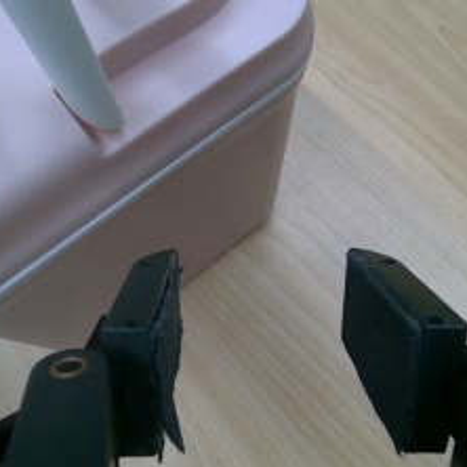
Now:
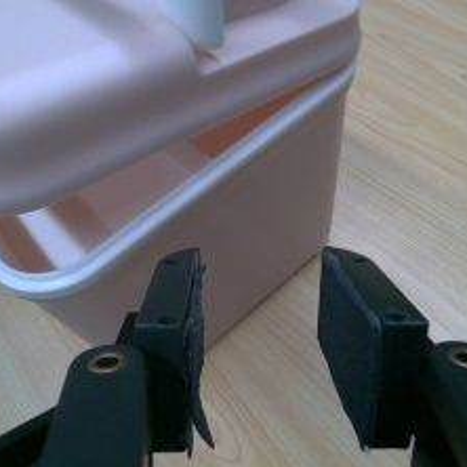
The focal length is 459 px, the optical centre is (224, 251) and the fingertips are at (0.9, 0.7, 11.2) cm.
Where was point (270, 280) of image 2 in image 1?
[207, 255]
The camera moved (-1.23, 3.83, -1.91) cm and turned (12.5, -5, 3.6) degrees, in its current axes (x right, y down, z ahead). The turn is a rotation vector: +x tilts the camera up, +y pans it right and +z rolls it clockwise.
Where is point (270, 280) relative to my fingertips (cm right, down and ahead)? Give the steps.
In image 1: (207, 255)
Lens distortion: small
Corrected for the turn = (207, 255) rotated by (-12.5, 5, -3.6) degrees = (251, 357)
Shift in y = 357 - 280 = 77 px
Pixels from centre = 357 - 251 = 106 px
Depth = (focal length × move down - pixels from centre × move ahead) / shift = (459 × 3.83 - 106 × (-1.91)) / 77 = (1757.97 - (-202.46)) / 77 = 1960.43 / 77 = 25.5 cm
Right of the camera = (x - centre x) × depth / focal length = (270 - 224) × 25.5 / 459 = 2.6 cm
Down from the camera = (y - centre y) × depth / focal length = (280 - 251) × 25.5 / 459 = 1.6 cm
From the fingertips = (right, down, depth) - fingertips = (2.6, 1.6, 25.5) - (0.9, 0.7, 11.2) = (1.7, 0.9, 14.3) cm
Between the fingers? no
